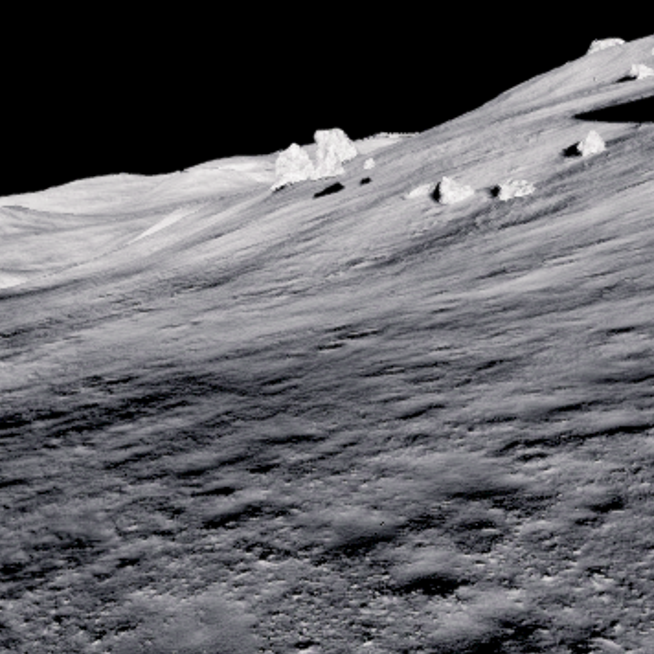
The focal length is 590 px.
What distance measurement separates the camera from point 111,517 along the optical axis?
28.4 feet

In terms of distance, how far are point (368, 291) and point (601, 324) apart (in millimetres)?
10914

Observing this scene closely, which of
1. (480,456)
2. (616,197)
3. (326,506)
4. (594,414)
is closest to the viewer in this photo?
(326,506)

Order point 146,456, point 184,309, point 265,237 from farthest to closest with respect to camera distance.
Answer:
point 265,237, point 184,309, point 146,456

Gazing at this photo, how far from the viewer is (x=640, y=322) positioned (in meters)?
12.6

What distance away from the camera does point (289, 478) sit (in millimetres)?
8922

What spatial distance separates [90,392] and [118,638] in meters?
13.6

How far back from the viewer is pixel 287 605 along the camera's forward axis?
228 inches

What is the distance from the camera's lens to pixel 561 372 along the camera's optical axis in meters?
11.0

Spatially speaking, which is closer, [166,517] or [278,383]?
[166,517]

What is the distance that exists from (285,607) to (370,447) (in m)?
3.99

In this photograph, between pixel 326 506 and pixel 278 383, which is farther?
pixel 278 383

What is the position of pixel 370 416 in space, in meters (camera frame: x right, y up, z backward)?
(0.76, -1.69, -10.86)

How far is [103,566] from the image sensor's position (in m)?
7.18

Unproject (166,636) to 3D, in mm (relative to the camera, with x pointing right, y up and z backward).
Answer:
(-1673, -3237, -5569)

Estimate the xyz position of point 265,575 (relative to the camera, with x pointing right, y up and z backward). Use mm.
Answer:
(-706, -2882, -6392)

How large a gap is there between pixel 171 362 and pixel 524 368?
39.4 ft

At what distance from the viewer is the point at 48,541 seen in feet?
26.9

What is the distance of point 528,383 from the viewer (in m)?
10.8

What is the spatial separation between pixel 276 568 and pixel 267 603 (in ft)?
2.11

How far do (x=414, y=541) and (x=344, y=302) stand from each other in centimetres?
1610

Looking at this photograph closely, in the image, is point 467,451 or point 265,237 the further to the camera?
point 265,237

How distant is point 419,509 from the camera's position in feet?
24.0
